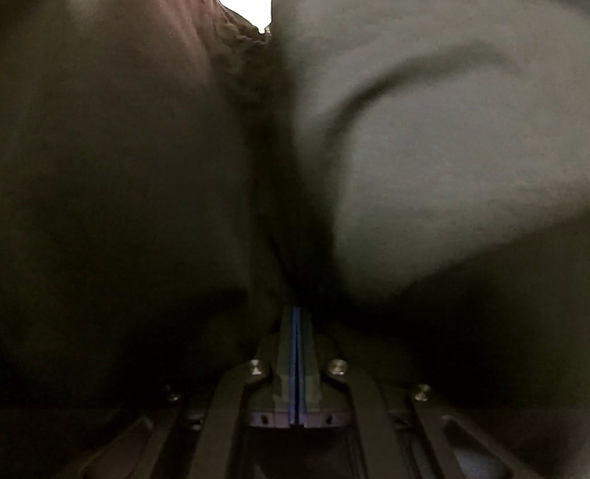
Report the depth value at the point at (380, 410).
[A] 5.1 inches [B] 2.3 inches [C] 1.1 inches [D] 11.1 inches
Answer:
[B]
How far does the point at (218, 430) lie from the point of view of this shot?
[A] 1.0 inches [B] 2.0 inches
Answer:
[B]
how far away is the point at (229, 392) from the camera in this shot
[A] 2.6 inches [B] 9.0 inches [C] 4.9 inches
Answer:
[A]
